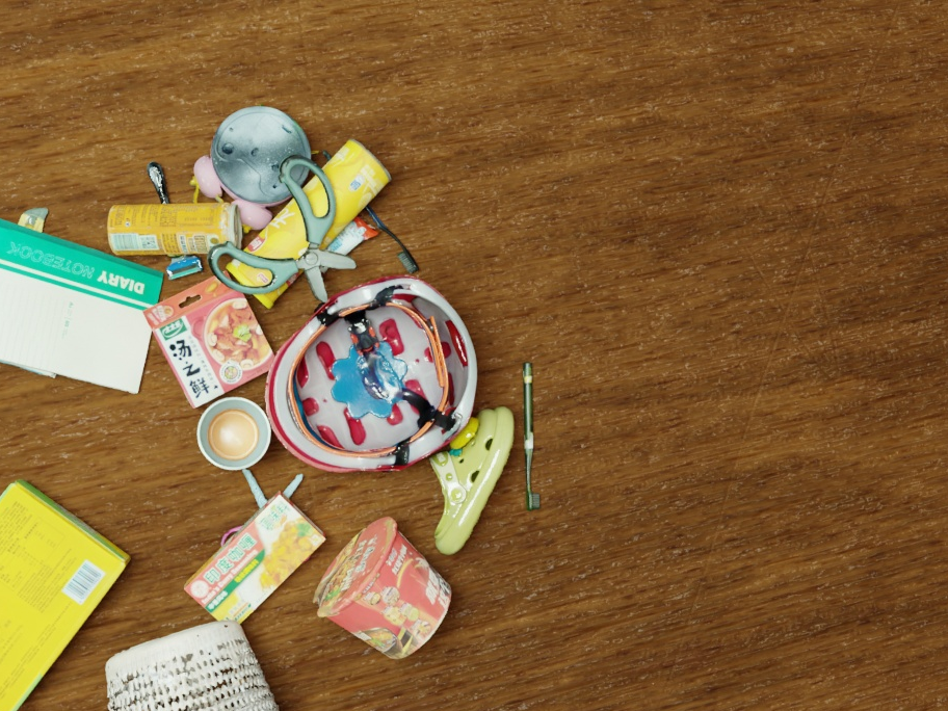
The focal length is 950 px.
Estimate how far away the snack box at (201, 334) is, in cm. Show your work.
Edges: (185, 289), (236, 387)
Real span across the line of sight ≈ 12.9 cm
Span in the image = √((236 − 185)² + (387 − 289)²) = 110 px
Distance from the camera = focal length × real span ÷ span in the image = 950 × 12.9 ÷ 110 = 111.4 cm
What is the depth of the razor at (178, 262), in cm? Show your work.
Edges: (147, 164), (191, 275)
Real span across the line of sight ≈ 14.2 cm
Span in the image = √((191 − 147)² + (275 − 164)²) = 119 px
Distance from the camera = focal length × real span ÷ span in the image = 950 × 14.2 ÷ 119 = 113.4 cm
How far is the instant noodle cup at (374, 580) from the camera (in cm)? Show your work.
Edges: (340, 551), (429, 640)
Real span across the line of sight ≈ 14.4 cm
Span in the image = √((429 − 340)² + (640 − 551)²) = 126 px
Distance from the camera = focal length × real span ÷ span in the image = 950 × 14.4 ÷ 126 = 108.6 cm
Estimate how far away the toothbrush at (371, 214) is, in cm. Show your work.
Edges: (321, 151), (419, 270)
Real span across the line of sight ≈ 19.1 cm
Span in the image = √((419 − 321)² + (270 − 151)²) = 154 px
Distance from the camera = focal length × real span ÷ span in the image = 950 × 19.1 ÷ 154 = 117.8 cm
